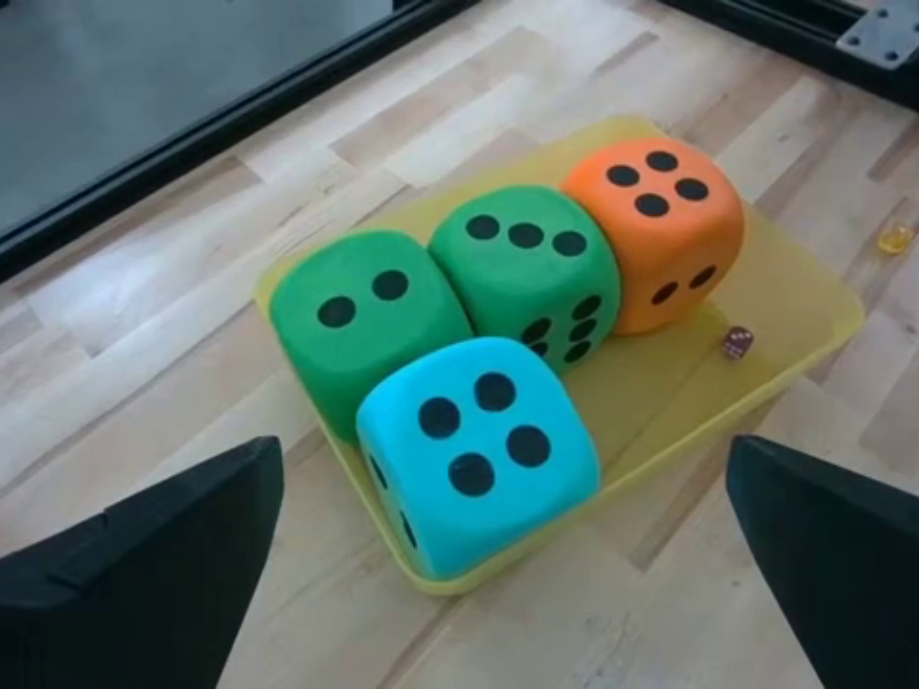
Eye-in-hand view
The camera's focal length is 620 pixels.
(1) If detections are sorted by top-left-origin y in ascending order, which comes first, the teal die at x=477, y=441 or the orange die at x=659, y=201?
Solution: the orange die
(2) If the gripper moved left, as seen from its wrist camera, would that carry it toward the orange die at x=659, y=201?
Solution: no
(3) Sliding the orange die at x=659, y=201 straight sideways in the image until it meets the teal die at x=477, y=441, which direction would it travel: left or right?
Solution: left
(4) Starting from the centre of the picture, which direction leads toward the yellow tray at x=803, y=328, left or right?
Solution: right
